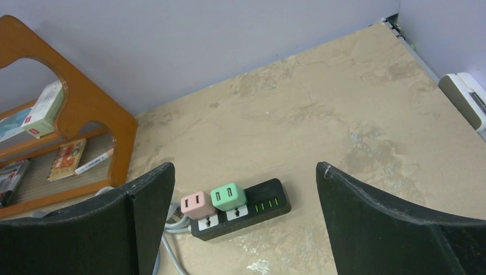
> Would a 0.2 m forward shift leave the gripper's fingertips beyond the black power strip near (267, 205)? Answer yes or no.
yes
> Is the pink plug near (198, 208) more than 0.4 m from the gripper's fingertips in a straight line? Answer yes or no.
no
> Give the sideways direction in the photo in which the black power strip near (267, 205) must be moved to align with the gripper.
left
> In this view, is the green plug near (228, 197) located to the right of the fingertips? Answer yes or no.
no
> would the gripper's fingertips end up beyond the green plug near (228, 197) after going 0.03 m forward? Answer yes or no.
no
